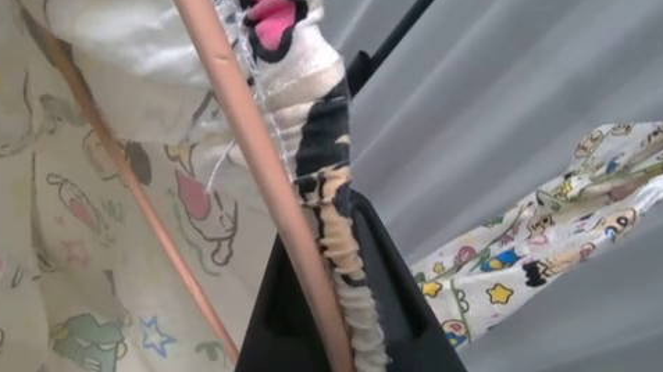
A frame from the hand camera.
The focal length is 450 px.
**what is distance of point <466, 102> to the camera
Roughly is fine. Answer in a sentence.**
Its depth is about 1.4 m.

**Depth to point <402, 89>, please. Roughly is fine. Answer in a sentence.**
It's 1.5 m away.

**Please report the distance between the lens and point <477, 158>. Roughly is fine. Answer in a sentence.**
The camera is 1.3 m from point <477, 158>.

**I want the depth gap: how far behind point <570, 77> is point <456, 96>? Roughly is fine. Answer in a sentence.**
It's 0.2 m deeper.

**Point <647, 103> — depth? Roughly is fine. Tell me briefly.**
Maybe 1.0 m.

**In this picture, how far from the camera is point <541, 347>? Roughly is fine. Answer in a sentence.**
It's roughly 1.2 m from the lens.

